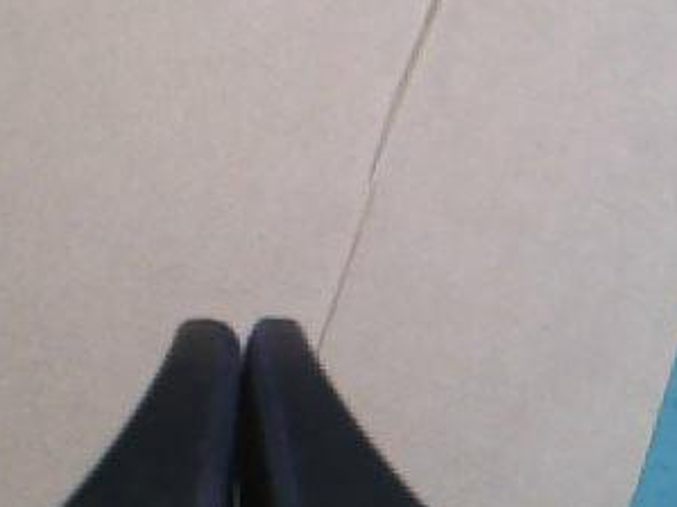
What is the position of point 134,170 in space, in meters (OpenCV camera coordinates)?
(-0.062, -0.025, 0.339)

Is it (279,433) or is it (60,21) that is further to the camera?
(60,21)

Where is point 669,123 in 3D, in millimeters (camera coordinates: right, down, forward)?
(101, -41, 356)

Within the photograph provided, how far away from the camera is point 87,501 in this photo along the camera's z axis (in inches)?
3.34

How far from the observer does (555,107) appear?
0.354 m

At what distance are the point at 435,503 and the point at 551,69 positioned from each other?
136 mm

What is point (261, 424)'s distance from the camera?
0.323ft

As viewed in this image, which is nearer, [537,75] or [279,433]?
[279,433]

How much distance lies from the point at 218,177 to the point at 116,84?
1.73 inches

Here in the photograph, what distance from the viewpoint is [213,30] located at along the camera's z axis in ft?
1.141

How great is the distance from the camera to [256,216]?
34.0 cm

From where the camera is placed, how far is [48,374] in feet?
1.074

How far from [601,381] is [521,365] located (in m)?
0.023

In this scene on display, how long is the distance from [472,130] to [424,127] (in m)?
0.015

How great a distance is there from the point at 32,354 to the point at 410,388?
11.1 cm

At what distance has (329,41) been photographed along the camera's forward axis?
351mm

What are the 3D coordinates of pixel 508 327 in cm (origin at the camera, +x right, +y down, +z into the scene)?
(4.9, 2.1, 34.2)

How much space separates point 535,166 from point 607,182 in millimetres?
22

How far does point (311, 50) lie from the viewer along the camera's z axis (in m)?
0.350

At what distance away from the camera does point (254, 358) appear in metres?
0.110
